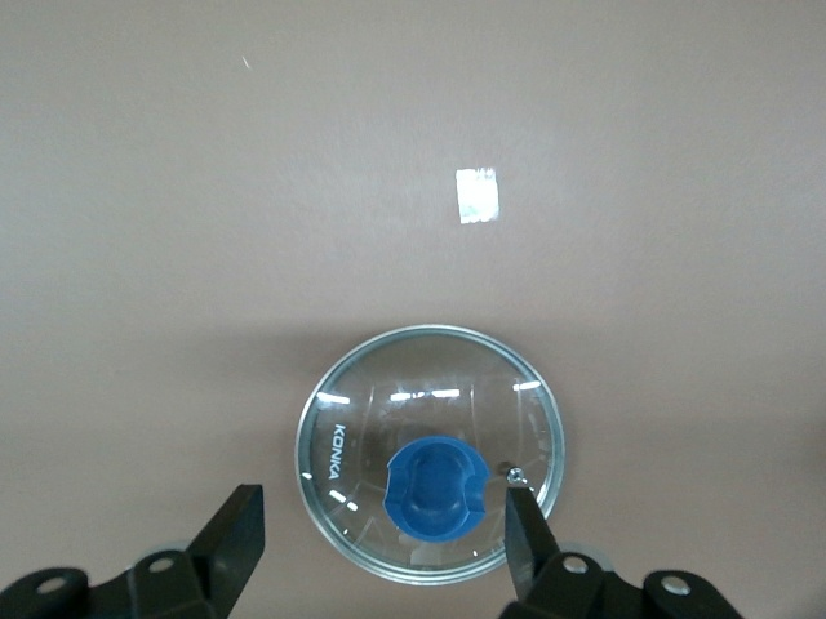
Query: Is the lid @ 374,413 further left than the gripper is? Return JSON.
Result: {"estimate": true}
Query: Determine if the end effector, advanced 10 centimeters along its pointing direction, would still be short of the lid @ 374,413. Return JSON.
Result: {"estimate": true}
